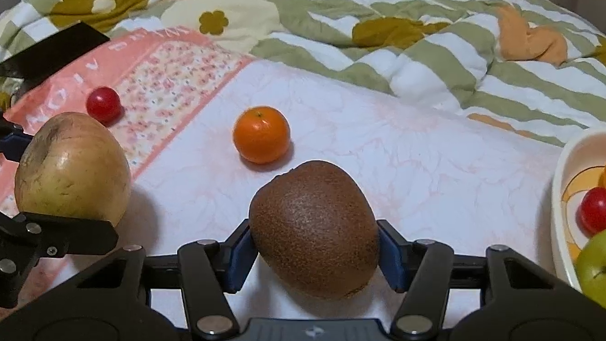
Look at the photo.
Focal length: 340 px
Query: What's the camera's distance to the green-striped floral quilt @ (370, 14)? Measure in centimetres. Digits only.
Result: 70
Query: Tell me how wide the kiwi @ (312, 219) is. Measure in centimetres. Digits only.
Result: 4
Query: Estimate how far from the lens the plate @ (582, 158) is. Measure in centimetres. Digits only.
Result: 19
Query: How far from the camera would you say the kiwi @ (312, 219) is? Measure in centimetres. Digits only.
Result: 12
